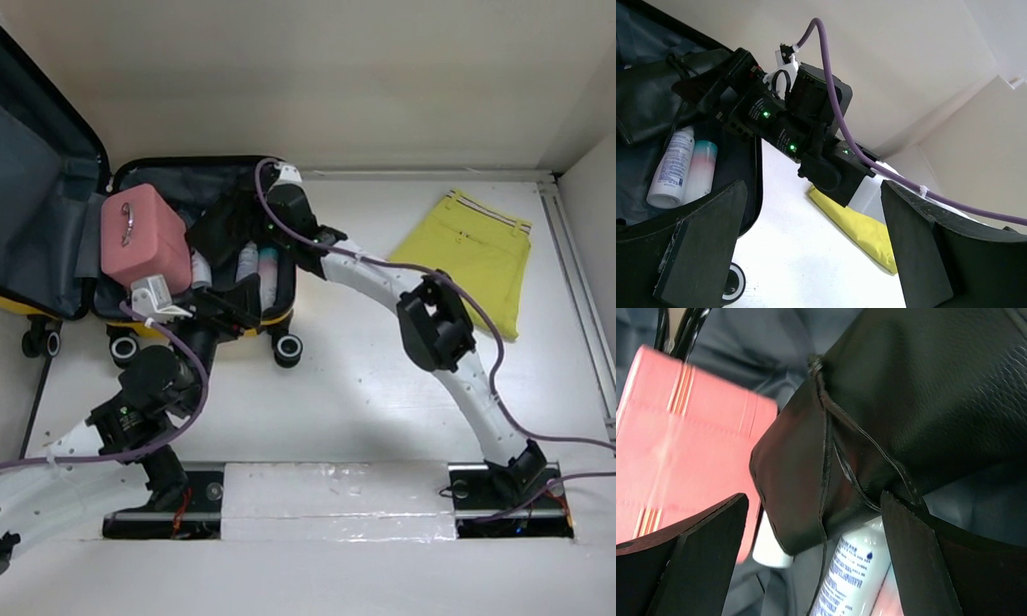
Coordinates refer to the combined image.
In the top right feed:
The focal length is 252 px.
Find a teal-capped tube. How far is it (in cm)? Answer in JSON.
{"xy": [702, 170], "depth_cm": 40.7}
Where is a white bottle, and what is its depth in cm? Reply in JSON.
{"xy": [672, 169], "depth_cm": 36.9}
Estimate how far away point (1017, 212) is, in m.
0.688
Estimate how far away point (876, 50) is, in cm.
69.2
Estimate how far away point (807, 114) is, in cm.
29.7
